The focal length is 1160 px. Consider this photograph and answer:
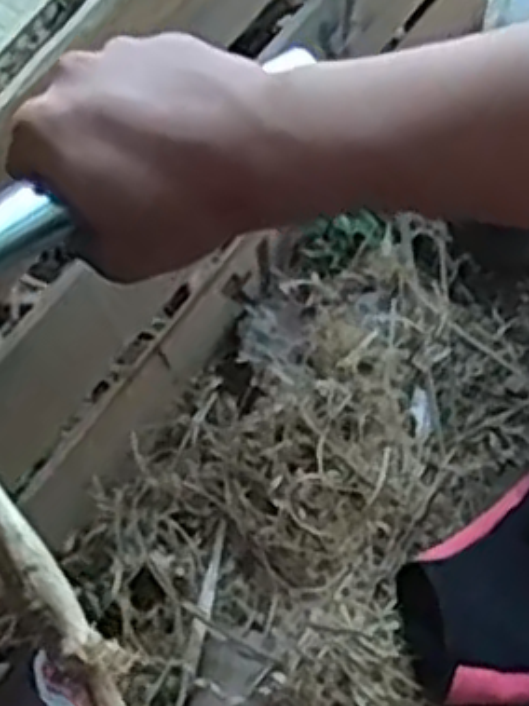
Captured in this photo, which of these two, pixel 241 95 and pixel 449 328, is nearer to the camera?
pixel 241 95

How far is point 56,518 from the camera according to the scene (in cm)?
73.0

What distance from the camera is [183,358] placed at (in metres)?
0.758

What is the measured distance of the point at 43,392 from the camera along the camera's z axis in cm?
63.9

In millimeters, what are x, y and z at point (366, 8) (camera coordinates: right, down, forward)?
(62, -210, 707)

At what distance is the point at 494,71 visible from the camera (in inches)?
13.97

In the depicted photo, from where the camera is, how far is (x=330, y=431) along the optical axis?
717mm

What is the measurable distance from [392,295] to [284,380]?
0.370 feet

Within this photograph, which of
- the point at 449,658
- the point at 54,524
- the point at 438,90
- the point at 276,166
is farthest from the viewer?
the point at 54,524

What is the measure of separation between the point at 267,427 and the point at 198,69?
331 millimetres

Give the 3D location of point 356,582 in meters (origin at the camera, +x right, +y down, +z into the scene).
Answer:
(0.055, 0.136, 0.691)

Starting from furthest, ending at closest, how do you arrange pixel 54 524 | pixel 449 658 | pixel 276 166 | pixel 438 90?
pixel 54 524
pixel 449 658
pixel 276 166
pixel 438 90

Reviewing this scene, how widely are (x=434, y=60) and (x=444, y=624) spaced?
383 mm

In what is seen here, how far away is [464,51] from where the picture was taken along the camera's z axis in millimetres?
366

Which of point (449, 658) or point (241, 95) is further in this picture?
point (449, 658)

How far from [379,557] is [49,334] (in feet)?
0.786

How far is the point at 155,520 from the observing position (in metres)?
0.717

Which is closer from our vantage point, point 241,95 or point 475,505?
point 241,95

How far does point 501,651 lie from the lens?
2.143 ft

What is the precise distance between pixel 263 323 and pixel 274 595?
6.79 inches

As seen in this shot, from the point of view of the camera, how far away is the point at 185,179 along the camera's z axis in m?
0.419

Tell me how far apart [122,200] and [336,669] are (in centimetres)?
34.9

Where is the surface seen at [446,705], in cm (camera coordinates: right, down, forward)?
(10.4, 20.1, 65.9)
